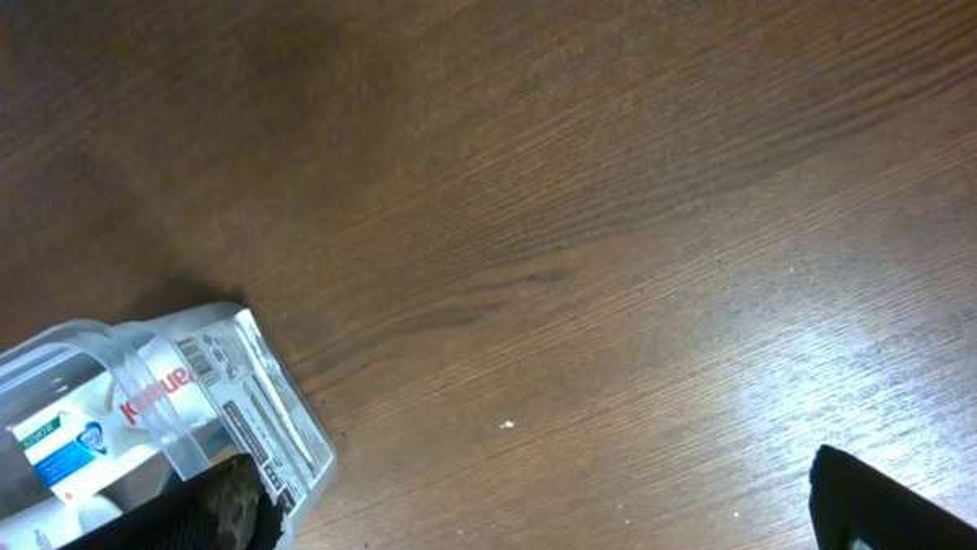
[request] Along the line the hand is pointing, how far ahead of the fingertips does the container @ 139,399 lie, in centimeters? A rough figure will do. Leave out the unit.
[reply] 8
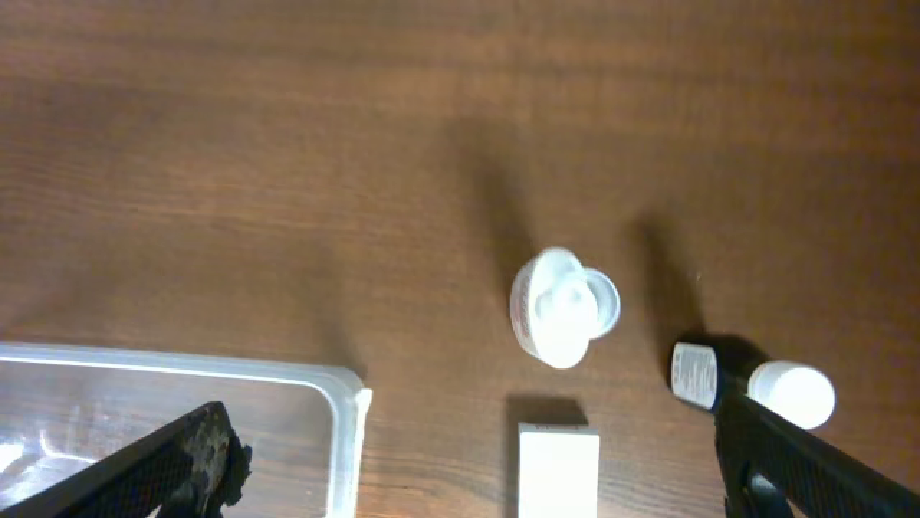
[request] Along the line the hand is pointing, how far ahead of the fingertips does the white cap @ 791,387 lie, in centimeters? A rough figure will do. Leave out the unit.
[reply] 10
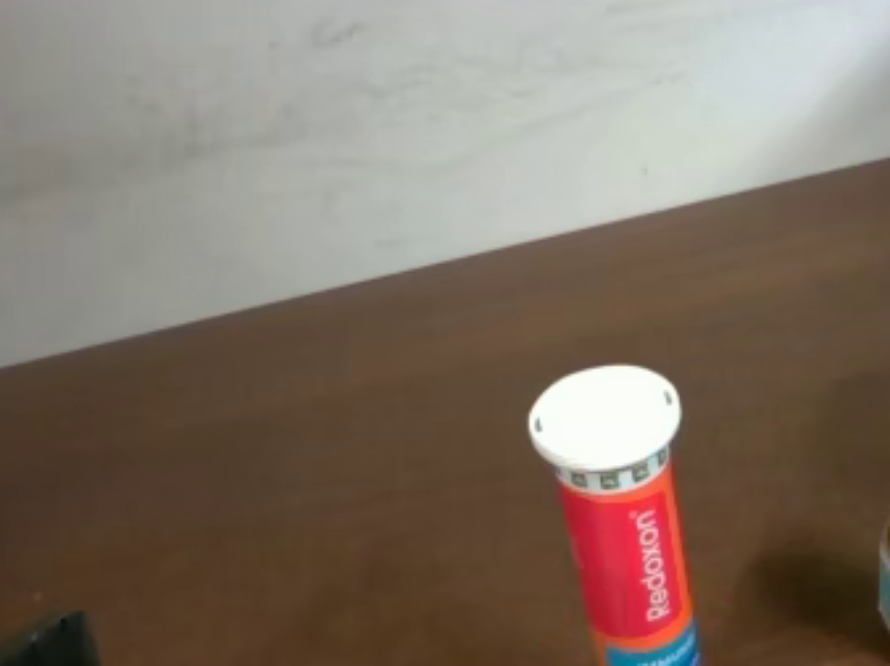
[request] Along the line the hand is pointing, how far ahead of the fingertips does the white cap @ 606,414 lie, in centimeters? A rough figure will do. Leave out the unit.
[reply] 9
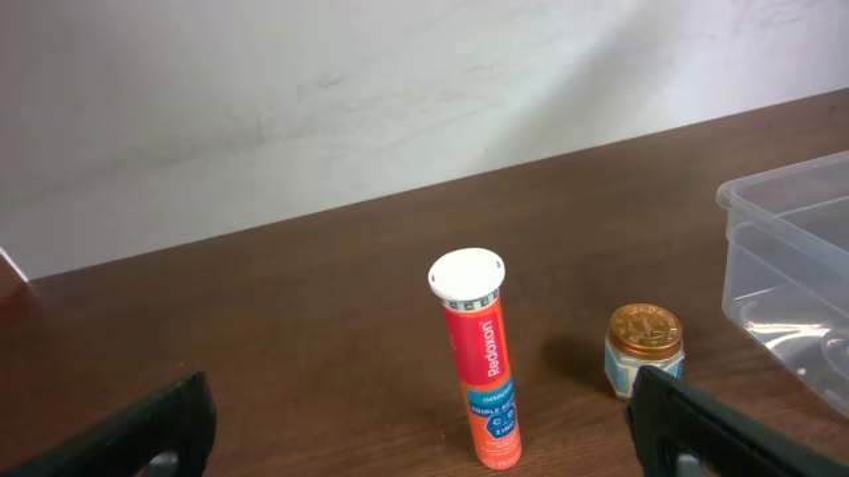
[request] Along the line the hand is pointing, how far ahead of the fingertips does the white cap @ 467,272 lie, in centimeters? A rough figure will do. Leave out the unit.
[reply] 9
